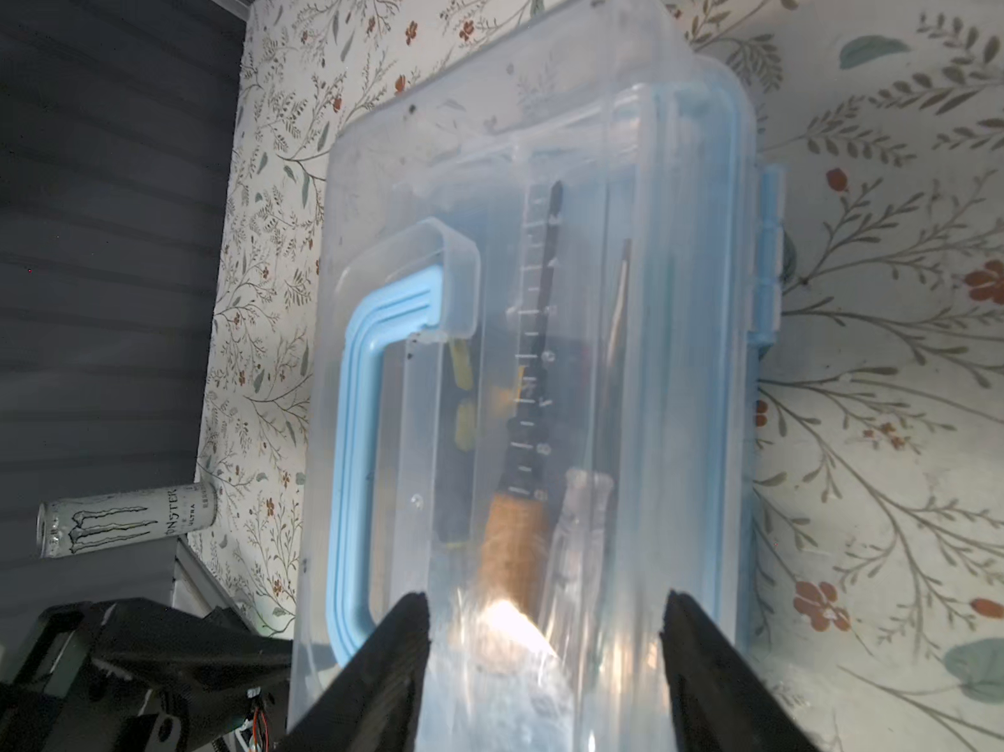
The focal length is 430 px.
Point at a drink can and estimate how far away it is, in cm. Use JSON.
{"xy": [126, 519], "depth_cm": 48.1}
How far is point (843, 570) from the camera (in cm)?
16.7
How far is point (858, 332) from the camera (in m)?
0.169
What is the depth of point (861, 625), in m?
0.163
